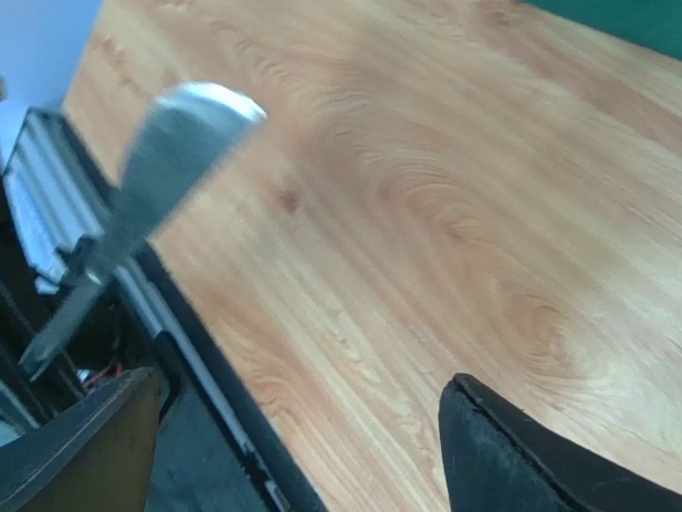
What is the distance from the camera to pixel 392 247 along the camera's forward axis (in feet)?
1.306

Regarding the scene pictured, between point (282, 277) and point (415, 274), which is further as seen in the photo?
point (282, 277)

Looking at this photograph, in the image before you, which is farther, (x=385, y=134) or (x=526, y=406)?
(x=385, y=134)

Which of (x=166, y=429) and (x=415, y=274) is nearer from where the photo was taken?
(x=415, y=274)

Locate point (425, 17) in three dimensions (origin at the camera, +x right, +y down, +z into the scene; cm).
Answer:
(4.5, -13.0, 40.2)

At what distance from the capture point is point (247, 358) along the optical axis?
47.3 cm

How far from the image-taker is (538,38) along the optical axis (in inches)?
13.88

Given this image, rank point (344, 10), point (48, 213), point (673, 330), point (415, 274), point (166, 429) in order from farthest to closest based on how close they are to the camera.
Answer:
point (48, 213) → point (166, 429) → point (344, 10) → point (415, 274) → point (673, 330)

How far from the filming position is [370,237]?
0.411 metres

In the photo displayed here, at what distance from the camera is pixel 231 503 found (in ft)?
1.518

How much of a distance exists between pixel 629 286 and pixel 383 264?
5.35 inches

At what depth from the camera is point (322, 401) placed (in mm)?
422

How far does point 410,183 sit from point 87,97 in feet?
1.323

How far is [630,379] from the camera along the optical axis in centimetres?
30.4

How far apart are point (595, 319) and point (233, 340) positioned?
250 millimetres

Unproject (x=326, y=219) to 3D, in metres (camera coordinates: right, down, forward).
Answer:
(-0.009, -0.022, 0.436)

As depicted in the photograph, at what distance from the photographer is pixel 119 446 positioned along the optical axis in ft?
0.375

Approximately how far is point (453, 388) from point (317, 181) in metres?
0.321

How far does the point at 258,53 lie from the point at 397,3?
122mm

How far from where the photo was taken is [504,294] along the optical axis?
34.9cm

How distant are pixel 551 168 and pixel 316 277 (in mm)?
157

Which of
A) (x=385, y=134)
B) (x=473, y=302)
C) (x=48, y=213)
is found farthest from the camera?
(x=48, y=213)

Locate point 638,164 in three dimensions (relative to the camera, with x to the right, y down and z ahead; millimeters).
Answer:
(126, -39, 313)
